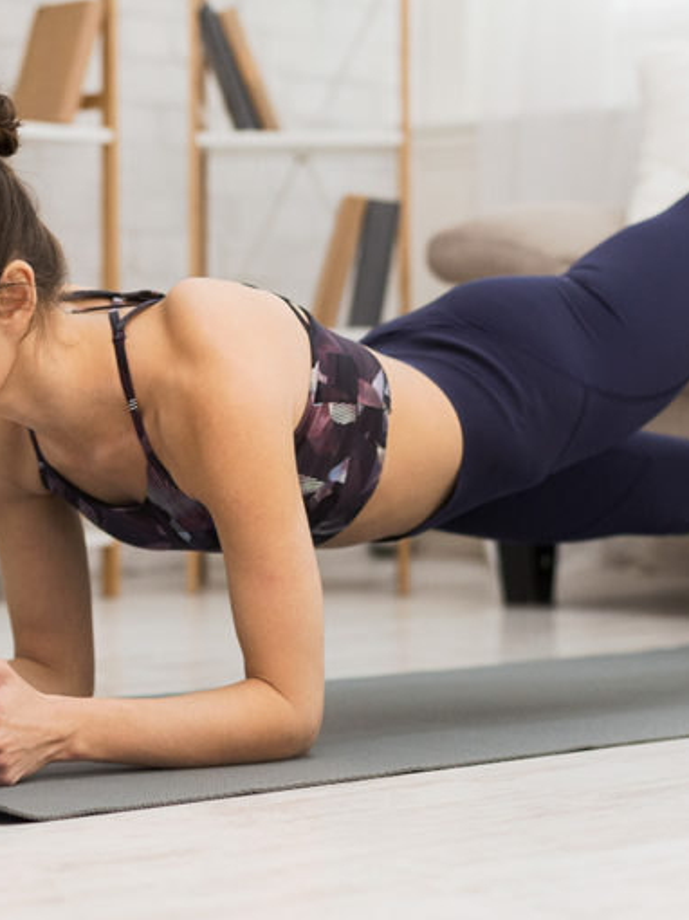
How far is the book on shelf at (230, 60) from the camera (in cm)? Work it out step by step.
Opposite edges: (205, 4), (253, 131)
Real span ≈ 25.2 cm
Span in pixels = √((253 − 205)² + (131 − 4)²) = 136 px
Focal length ≈ 2140 px
Depth = focal length × real span / span in pixels = 2140 × 25.2 / 136 = 396.5 cm
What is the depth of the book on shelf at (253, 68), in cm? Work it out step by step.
Opposite edges: (226, 7), (272, 131)
Real span ≈ 24.7 cm
Span in pixels = √((272 − 226)² + (131 − 7)²) = 132 px
Depth = focal length × real span / span in pixels = 2140 × 24.7 / 132 = 400.4 cm
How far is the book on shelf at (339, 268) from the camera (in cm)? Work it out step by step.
Opposite edges: (355, 194), (324, 323)
Real span ≈ 25.5 cm
Span in pixels = √((355 − 324)² + (323 − 194)²) = 133 px
Depth = focal length × real span / span in pixels = 2140 × 25.5 / 133 = 410.3 cm
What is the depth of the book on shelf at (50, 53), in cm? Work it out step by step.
Opposite edges: (69, 0), (42, 123)
Real span ≈ 22.1 cm
Span in pixels = √((69 − 42)² + (123 − 0)²) = 126 px
Depth = focal length × real span / span in pixels = 2140 × 22.1 / 126 = 375.3 cm
